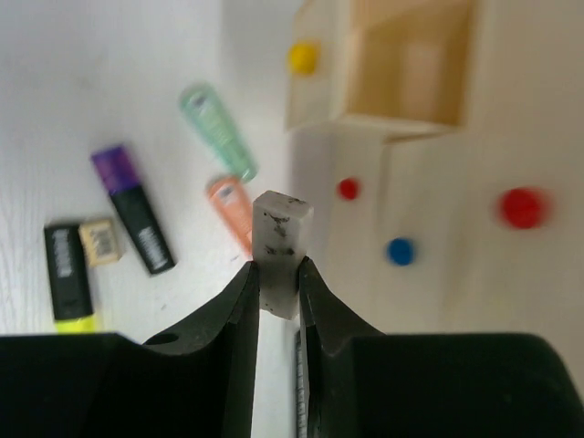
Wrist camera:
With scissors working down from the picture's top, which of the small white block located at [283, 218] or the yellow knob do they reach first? the yellow knob
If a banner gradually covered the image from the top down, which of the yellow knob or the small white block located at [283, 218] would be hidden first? the yellow knob
